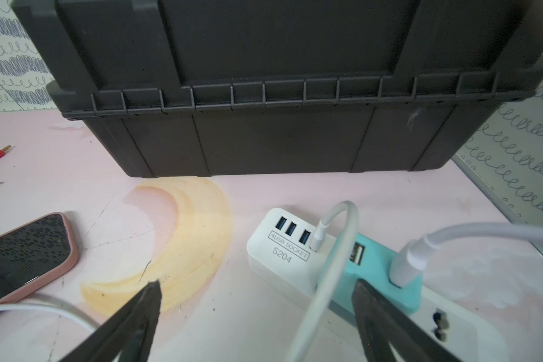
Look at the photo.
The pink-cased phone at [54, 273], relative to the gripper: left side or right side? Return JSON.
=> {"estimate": "left"}
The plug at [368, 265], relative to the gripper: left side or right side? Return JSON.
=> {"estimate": "right"}
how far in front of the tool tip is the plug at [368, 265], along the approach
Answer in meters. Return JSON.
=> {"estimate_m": 0.010}
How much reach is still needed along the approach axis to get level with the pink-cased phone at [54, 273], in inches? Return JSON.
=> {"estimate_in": 2.3}
